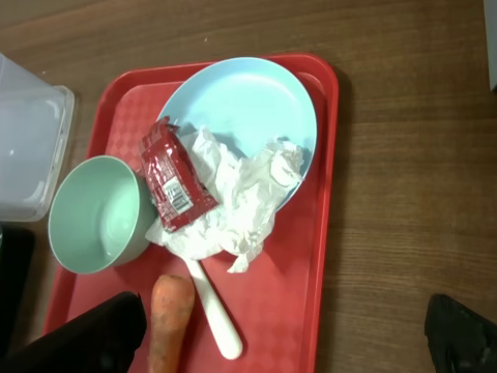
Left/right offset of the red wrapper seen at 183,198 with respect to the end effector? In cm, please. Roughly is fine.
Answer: Left by 9 cm
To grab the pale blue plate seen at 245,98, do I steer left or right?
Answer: Left
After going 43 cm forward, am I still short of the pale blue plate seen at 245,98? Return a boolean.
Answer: False
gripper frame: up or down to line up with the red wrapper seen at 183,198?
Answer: Down
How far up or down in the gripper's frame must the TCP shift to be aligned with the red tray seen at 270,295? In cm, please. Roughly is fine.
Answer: Down by 14 cm
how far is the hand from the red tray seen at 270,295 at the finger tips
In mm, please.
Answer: 218 mm
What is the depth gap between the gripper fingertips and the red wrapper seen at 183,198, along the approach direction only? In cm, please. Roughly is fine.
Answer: 21 cm
